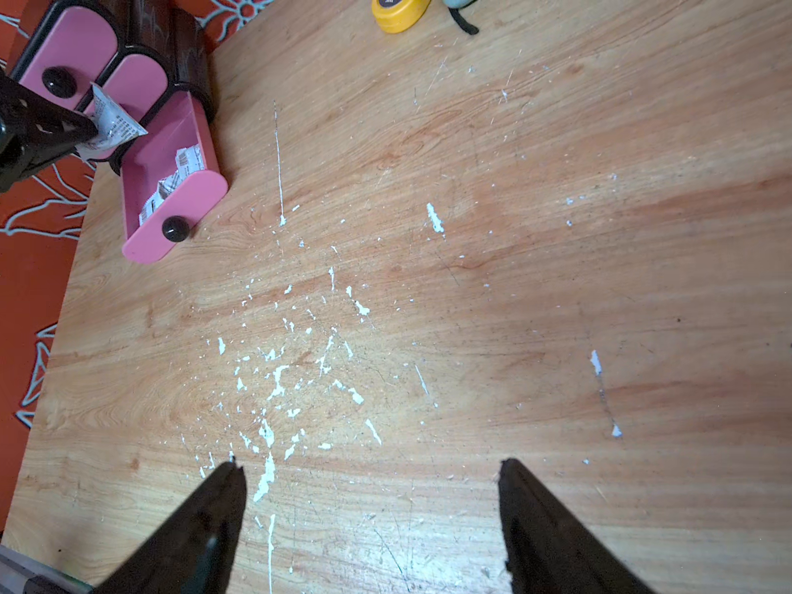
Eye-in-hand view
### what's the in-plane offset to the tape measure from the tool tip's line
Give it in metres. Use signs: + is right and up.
(+0.027, +0.164)

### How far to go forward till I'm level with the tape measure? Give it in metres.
0.339

